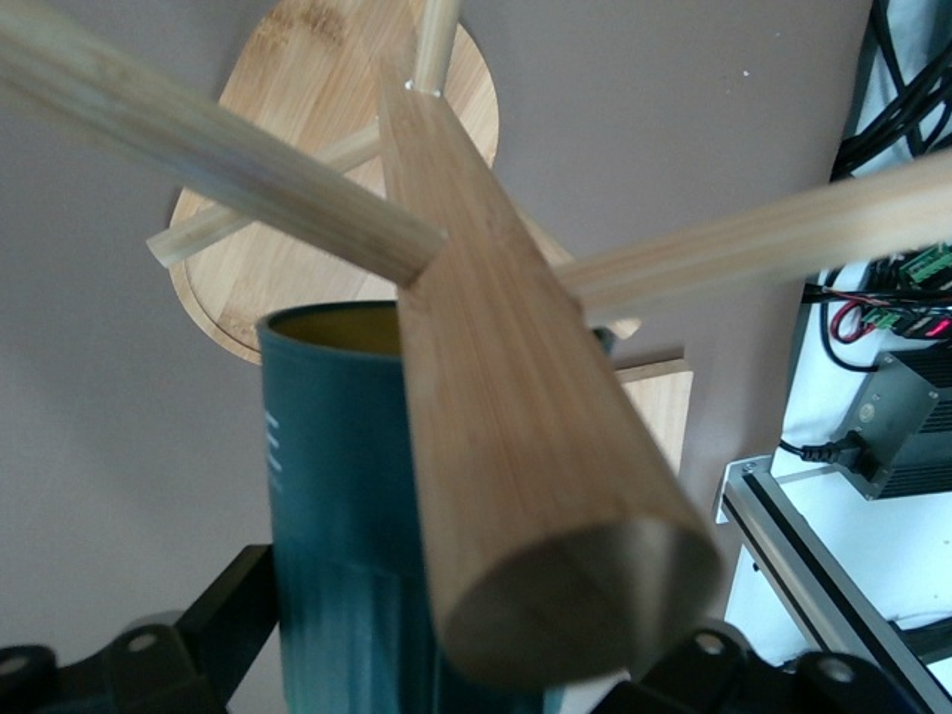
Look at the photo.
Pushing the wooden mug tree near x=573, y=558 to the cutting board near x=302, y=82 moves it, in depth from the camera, farther
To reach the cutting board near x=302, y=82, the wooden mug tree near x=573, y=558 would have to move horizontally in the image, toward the left.
